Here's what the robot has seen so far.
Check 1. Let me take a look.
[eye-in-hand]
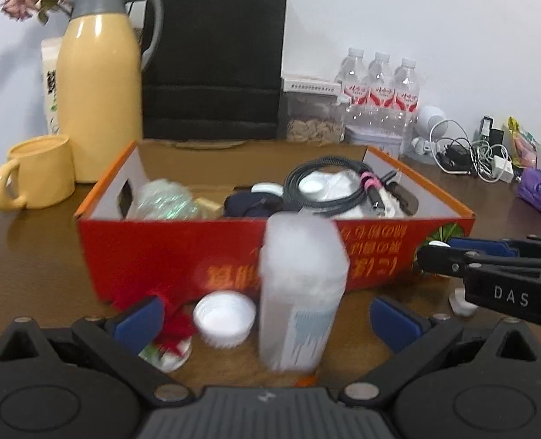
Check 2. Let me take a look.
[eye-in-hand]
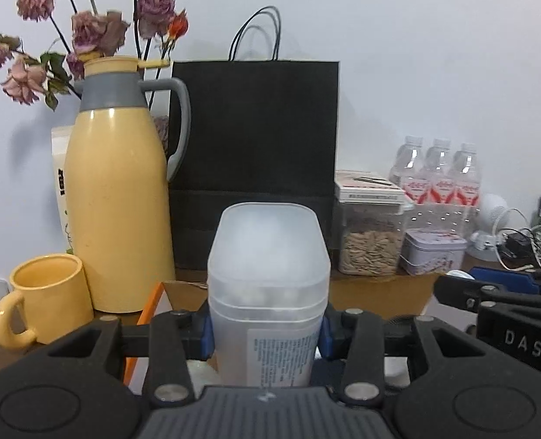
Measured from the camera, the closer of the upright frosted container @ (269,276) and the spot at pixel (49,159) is the upright frosted container @ (269,276).
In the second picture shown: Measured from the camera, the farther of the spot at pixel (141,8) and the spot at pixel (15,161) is the spot at pixel (15,161).
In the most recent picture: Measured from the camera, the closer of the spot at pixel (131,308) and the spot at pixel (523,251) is the spot at pixel (131,308).
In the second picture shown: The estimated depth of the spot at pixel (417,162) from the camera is 21.9 inches.
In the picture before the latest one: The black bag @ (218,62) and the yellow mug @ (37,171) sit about 13.8 inches from each other.
